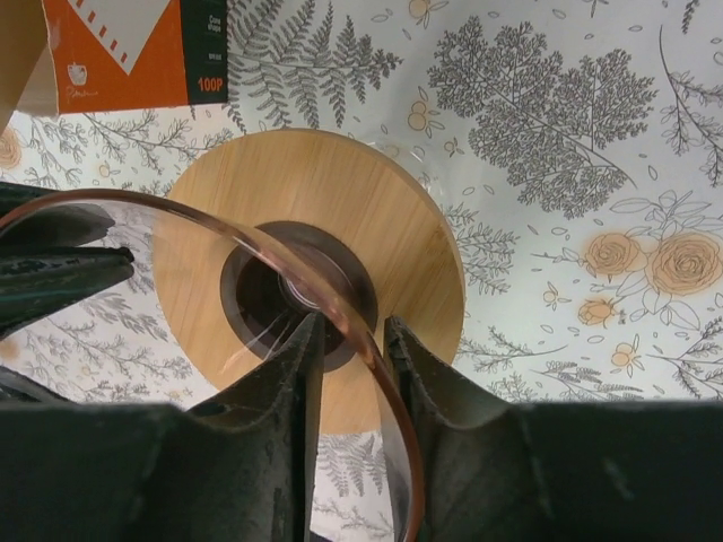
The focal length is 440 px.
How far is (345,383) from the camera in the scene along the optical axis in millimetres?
170

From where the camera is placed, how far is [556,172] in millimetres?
256

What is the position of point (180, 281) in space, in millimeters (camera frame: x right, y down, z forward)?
(-69, 3, 169)

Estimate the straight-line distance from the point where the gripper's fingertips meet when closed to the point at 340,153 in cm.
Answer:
5.6

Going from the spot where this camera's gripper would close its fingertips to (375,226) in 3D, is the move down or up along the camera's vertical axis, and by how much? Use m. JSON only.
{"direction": "up", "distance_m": 0.032}

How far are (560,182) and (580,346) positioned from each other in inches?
4.38

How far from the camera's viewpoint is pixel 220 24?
26.5cm

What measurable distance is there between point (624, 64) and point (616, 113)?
2.4 centimetres

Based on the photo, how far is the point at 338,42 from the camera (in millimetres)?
260

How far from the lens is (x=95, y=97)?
0.19 m

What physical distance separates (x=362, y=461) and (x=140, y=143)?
30.8cm

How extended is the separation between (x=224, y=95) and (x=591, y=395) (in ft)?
1.04

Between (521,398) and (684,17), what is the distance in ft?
0.80

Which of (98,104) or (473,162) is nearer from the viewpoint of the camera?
(98,104)

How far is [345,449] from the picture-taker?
0.38m

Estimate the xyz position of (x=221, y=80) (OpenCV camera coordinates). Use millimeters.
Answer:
(-87, -121, 278)

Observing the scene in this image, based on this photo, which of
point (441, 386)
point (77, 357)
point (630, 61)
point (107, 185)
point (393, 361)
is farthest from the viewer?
point (77, 357)

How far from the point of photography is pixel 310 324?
0.439 feet

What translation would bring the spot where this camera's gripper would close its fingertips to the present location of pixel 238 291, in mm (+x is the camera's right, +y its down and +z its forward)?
(-44, -10, 18)

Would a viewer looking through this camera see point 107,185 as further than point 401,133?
Yes

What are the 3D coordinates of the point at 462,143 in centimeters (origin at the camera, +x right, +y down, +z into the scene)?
(6.1, -7.7, 26.4)

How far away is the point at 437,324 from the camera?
150mm

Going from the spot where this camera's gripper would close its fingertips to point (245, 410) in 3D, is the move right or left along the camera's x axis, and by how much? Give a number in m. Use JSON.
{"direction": "left", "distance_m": 0.017}

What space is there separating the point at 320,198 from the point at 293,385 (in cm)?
7.1

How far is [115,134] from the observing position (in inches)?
12.59

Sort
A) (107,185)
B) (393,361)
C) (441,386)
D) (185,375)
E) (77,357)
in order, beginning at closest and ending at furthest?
1. (441,386)
2. (393,361)
3. (107,185)
4. (185,375)
5. (77,357)

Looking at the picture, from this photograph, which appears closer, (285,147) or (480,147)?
(285,147)
